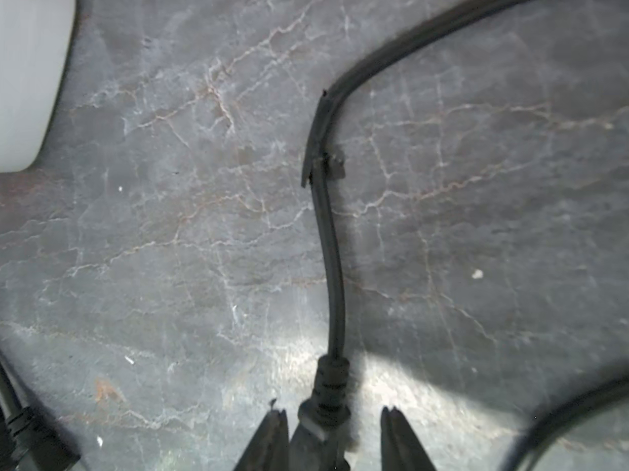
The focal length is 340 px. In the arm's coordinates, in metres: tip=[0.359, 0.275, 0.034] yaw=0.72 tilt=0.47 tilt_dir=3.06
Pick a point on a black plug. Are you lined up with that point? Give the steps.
Black plug: at (318, 446)
Where the gripper would land: (351, 398)
Offset right in the picture ≈ -0.008 m
Offset up in the picture ≈ -0.012 m
Picture right, in the arm's axes = (cos(yaw), sin(yaw)) = (cos(0.72), sin(0.72)) = (0.752, 0.659)
Picture up, in the arm's axes = (-sin(yaw), cos(yaw)) = (-0.659, 0.752)
Move = offset right × picture right + offset up × picture up = -0.008 × (0.752, 0.659) + (-0.012) × (-0.659, 0.752) = (0.002, -0.014) m
Target = tip + move = (0.359, 0.275) + (0.002, -0.014) = (0.361, 0.261) m
Distance to move = √(0.002² + (-0.014)²) = 0.014 m
Lined up (within 0.02 m)? 0.014 < 0.02, so yes
